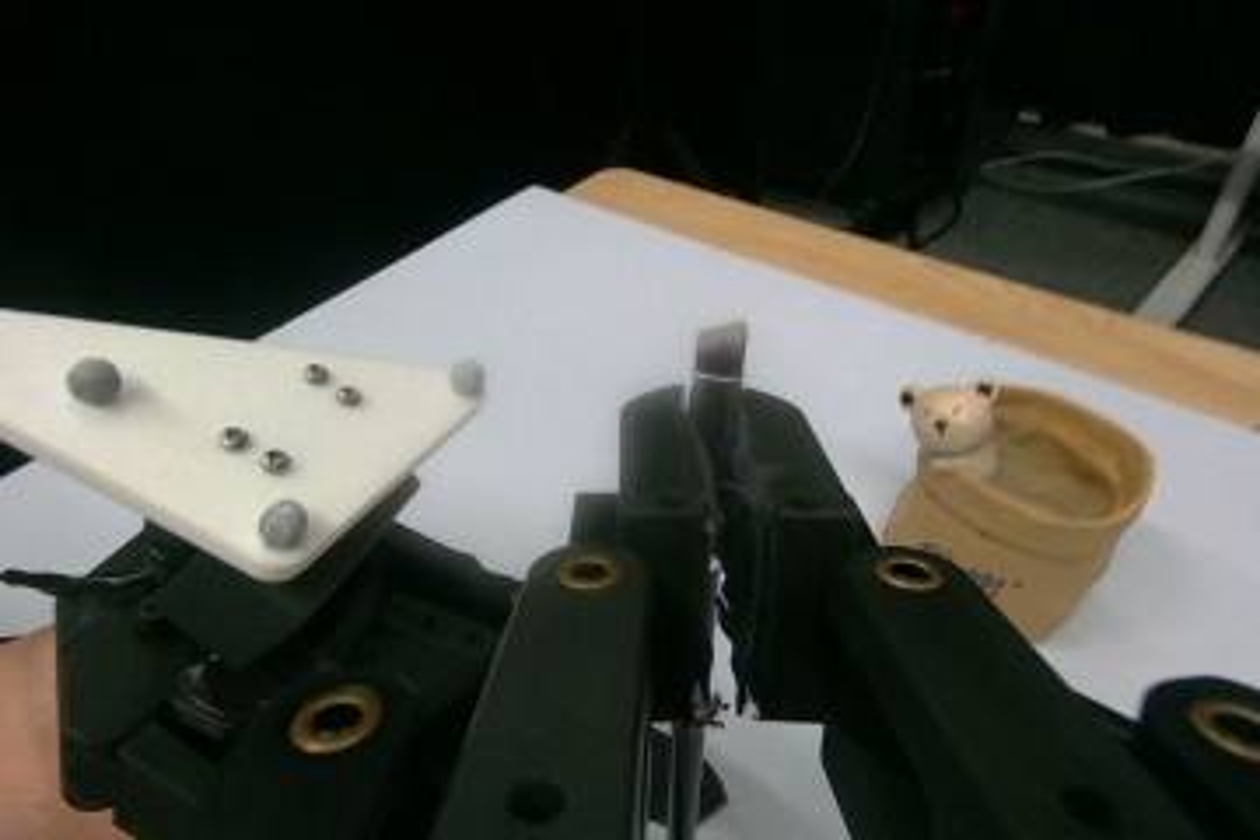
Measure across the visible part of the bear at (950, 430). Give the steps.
Actual size: about 3.1 cm
Opposite edges: (950, 386), (950, 470)
Size in pixels = 470 - 386 = 84 px
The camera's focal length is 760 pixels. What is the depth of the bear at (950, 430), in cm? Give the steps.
Distance from the camera = focal length * actual size / size in pixels = 760 * 3.1 / 84 = 28.0 cm
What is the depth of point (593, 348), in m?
0.480
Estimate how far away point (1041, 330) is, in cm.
48.1
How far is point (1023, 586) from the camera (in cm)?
28.1
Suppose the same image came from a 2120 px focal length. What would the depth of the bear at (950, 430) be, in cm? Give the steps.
Distance from the camera = focal length * actual size / size in pixels = 2120 * 3.1 / 84 = 78.2 cm
